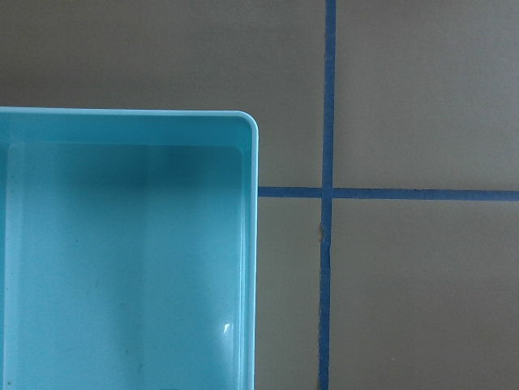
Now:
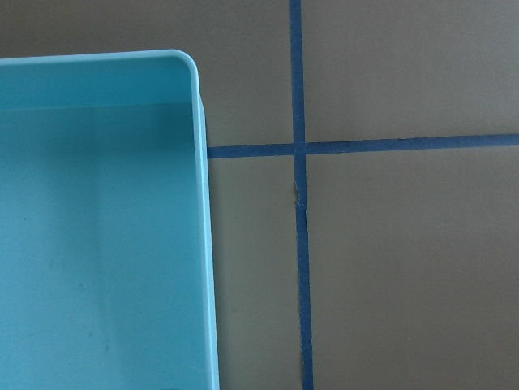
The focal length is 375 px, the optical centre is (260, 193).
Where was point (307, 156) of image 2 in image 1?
[333, 199]
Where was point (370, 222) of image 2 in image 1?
[386, 262]
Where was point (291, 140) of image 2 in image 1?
[320, 185]
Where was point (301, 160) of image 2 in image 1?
[327, 203]
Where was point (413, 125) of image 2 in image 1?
[427, 178]
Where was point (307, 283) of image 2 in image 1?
[327, 315]
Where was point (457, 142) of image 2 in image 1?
[466, 195]
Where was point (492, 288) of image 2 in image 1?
[494, 329]
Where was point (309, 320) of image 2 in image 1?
[327, 349]
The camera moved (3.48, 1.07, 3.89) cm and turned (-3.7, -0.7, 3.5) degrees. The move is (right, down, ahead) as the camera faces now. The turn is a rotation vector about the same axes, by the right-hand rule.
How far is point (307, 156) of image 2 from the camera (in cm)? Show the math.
In image 1: (333, 199)
Lens distortion: small
Without the rotation = (333, 199) rotated by (3.7, 0.7, -3.5) degrees = (337, 170)
Shift in x = 337 - 307 = 30 px
Pixels from centre = 337 - 260 = 77 px
Depth = (focal length * move right - pixels from centre * move ahead) / shift = (375 * 3.48 - 77 * 3.89) / 30 = (1305 - 299.53) / 30 = 1005.47 / 30 = 33.5 cm
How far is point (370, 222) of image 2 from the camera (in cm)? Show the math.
In image 1: (386, 262)
Lens distortion: small
Without the rotation = (386, 262) rotated by (3.7, 0.7, -3.5) degrees = (393, 230)
Shift in x = 393 - 370 = 23 px
Pixels from centre = 393 - 260 = 133 px
Depth = (focal length * move right - pixels from centre * move ahead) / shift = (375 * 3.48 - 133 * 3.89) / 23 = (1305 - 517.37) / 23 = 787.63 / 23 = 34.2 cm
